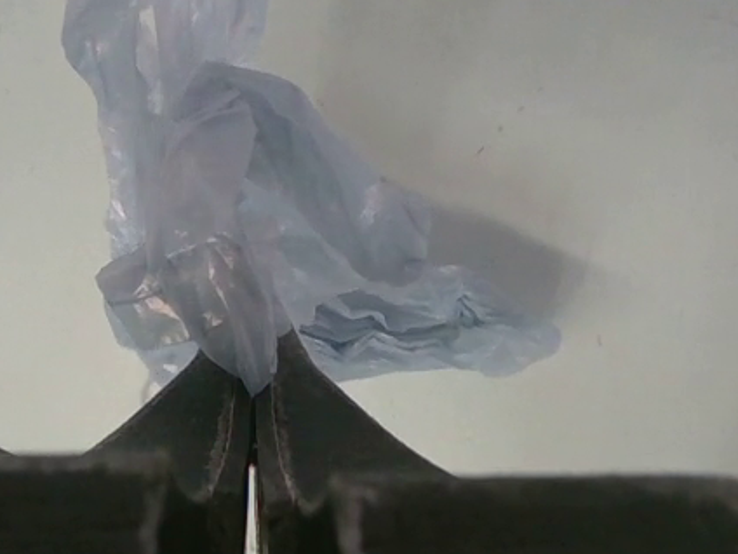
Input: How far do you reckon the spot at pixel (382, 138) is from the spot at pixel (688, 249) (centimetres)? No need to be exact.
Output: 17 centimetres
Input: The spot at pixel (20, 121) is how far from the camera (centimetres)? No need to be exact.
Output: 46 centimetres
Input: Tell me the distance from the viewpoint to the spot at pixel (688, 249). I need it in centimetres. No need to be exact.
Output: 42 centimetres
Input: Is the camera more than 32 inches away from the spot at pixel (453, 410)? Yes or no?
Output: no
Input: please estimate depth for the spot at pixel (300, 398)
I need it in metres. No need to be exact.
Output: 0.10 metres
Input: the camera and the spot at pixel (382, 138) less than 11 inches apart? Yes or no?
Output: no
